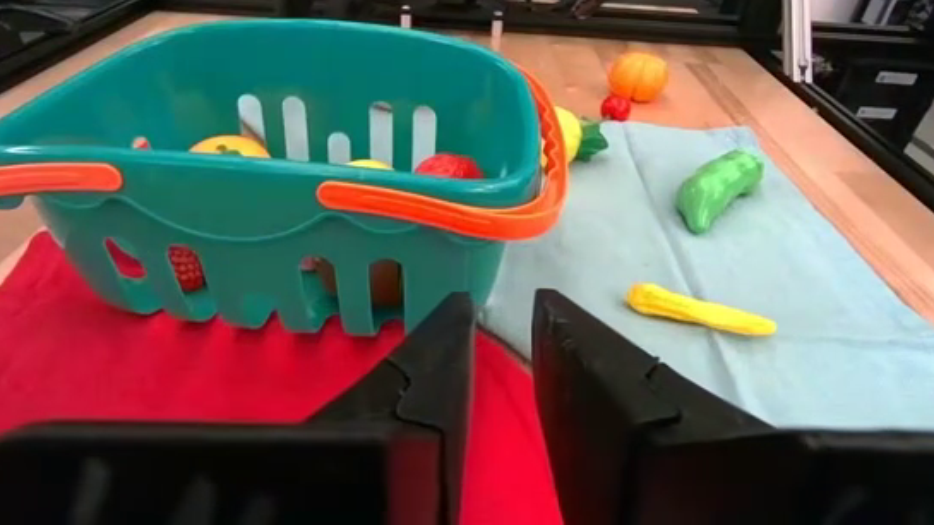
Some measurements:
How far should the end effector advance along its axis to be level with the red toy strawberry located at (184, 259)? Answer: 110mm.
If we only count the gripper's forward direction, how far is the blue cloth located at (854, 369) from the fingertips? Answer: 120mm.
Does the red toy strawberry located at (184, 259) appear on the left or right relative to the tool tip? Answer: Left.
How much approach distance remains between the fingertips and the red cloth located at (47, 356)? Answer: 107mm.
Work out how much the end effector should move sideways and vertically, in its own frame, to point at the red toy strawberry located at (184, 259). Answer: 121mm left and 36mm down.
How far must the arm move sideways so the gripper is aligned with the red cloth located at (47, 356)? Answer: 188mm left.
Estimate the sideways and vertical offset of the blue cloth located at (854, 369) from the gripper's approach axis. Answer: 175mm right and 96mm down.
